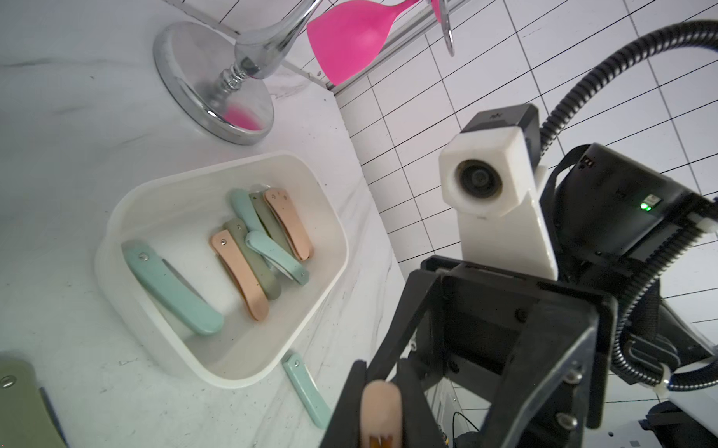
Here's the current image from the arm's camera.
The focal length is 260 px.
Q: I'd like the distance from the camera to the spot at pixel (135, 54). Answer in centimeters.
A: 28.0 centimeters
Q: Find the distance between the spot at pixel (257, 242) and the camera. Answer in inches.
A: 12.1 inches
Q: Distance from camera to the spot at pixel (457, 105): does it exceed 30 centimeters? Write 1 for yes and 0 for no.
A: 1
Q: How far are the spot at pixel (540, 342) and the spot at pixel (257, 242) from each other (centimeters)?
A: 28.1 centimeters
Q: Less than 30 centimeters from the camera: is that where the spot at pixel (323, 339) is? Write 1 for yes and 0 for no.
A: 0
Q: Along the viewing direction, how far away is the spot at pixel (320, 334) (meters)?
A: 0.371 meters
